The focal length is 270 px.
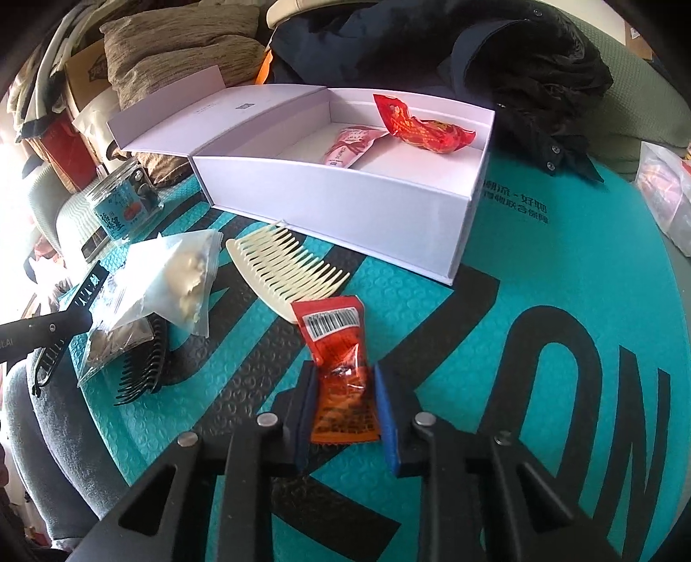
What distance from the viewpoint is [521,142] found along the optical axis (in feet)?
0.732

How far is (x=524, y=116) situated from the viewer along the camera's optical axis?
8.39 inches

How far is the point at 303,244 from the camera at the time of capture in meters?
0.181

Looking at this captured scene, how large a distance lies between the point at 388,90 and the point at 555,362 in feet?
1.125

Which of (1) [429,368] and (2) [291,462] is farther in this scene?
(1) [429,368]

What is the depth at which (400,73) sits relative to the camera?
24.4 centimetres

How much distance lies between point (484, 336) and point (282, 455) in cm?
11.9

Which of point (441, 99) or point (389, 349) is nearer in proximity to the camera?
point (389, 349)

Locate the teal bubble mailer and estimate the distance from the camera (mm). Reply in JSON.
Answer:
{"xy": [561, 269], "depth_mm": 150}

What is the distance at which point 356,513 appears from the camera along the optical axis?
0.286ft

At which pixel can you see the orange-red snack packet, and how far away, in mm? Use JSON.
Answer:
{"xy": [341, 359], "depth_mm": 119}

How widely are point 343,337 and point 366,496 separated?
0.247ft

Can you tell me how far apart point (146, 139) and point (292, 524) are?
42.6 cm

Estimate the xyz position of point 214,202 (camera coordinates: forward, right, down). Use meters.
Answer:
(0.222, -0.124, -0.093)

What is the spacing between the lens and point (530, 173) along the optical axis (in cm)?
22.6

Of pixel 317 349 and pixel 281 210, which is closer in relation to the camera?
pixel 317 349

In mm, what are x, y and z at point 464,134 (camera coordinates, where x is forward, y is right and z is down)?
(219, 127, -173)

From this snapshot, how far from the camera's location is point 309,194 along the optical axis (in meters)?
0.153

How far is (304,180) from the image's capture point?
146 millimetres
